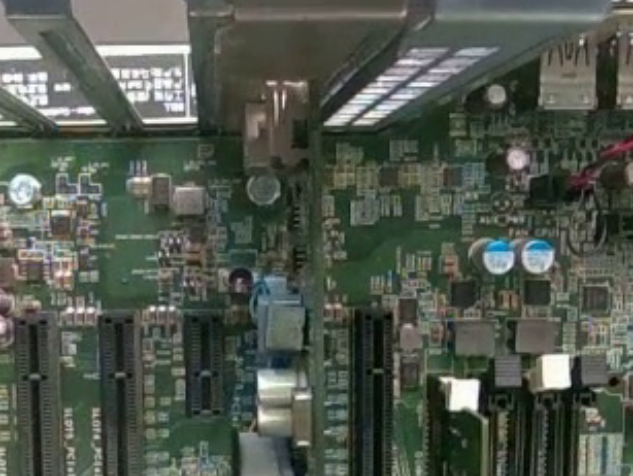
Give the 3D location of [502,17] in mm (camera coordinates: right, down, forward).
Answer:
(20, -25, 95)

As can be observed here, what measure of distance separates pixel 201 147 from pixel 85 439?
78 millimetres

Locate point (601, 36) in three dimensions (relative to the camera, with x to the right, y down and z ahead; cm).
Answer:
(6.3, -4.5, 19.1)

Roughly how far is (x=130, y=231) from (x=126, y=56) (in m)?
0.043

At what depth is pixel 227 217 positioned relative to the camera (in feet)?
0.654

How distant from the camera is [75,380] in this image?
0.194 meters

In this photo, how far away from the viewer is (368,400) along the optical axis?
0.661ft

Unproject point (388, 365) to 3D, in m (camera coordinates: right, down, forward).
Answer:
(0.017, 0.031, 0.197)

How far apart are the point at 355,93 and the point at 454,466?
96 millimetres

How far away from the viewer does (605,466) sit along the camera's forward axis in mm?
212

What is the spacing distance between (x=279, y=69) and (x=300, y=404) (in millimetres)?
54

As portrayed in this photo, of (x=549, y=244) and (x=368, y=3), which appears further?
(x=549, y=244)

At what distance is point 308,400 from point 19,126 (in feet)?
0.331

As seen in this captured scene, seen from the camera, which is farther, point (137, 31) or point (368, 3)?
point (137, 31)

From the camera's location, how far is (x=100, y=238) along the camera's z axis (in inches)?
7.68

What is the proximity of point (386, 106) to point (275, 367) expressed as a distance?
5.6 cm

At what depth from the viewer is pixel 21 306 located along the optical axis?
0.192 m

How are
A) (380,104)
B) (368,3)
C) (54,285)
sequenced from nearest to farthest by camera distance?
(368,3)
(380,104)
(54,285)

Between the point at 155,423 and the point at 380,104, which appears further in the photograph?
the point at 155,423

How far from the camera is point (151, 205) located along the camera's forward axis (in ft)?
0.642

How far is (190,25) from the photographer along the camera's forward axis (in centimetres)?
9.7

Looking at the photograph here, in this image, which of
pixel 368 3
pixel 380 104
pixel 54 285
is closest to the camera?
pixel 368 3

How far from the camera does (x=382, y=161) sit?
0.670 ft
